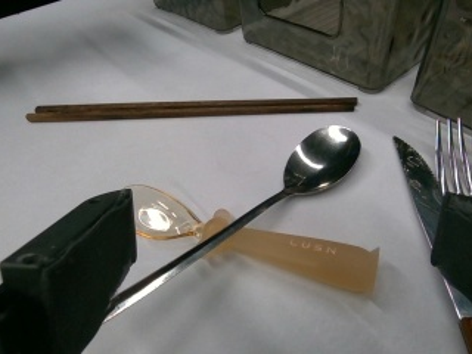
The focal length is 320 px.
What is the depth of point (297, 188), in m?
0.169
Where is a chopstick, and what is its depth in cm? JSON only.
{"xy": [191, 108], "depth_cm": 23.4}
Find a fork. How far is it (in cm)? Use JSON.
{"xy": [468, 183], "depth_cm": 15.9}
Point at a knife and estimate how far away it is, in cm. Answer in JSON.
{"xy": [415, 165], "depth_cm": 17.1}
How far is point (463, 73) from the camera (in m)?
0.169
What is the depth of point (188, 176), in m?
0.191
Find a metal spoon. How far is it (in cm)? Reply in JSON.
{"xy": [323, 158], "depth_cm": 17.6}
